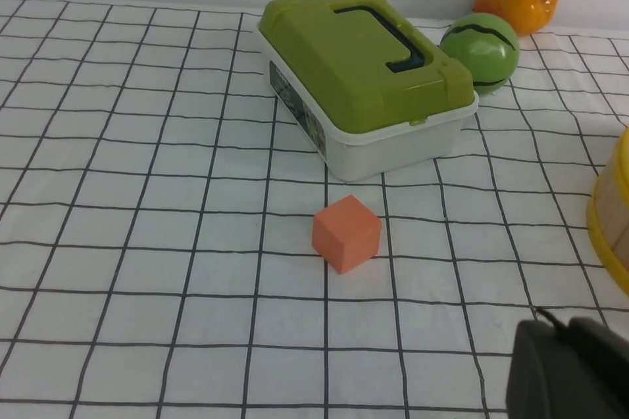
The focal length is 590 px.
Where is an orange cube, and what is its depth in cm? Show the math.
Location: (347, 233)
Edges: (318, 252), (375, 215)
Size in pixels = √((375 - 318)² + (252 - 215)²) = 68 px
Physical size ≈ 5.0 cm
Distance from the camera = focal length · physical size / size in pixels = 590 · 5.0 / 68 = 43.4 cm
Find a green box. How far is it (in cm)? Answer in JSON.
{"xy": [364, 75], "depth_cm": 44.7}
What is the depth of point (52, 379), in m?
0.355
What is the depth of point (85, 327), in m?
0.382
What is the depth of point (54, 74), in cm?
57.9
